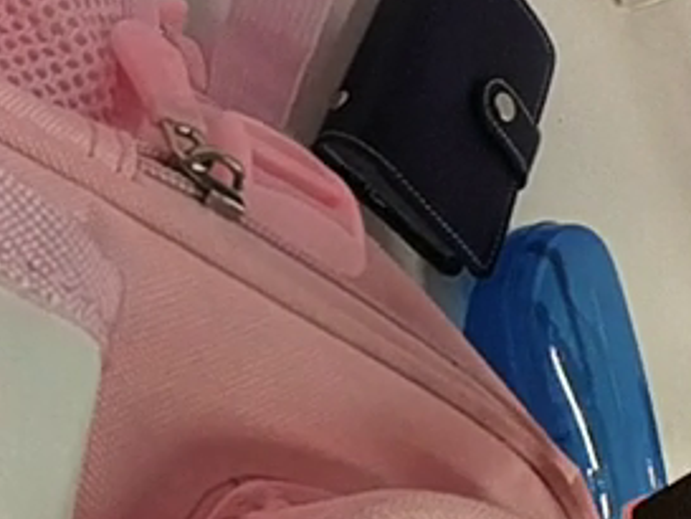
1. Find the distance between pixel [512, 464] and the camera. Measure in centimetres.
The depth of pixel [512, 464] is 16.1 cm.
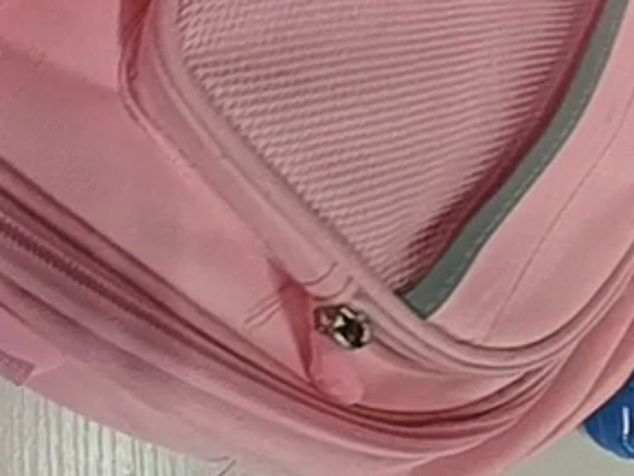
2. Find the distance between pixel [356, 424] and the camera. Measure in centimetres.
The depth of pixel [356, 424] is 17.9 cm.
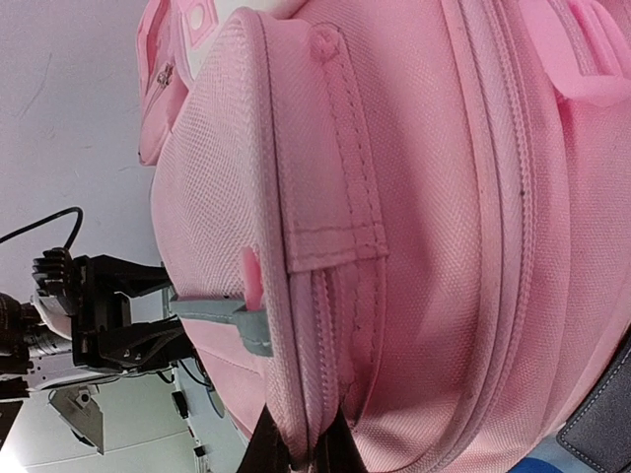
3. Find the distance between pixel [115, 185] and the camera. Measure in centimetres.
The depth of pixel [115, 185] is 56.6 cm.
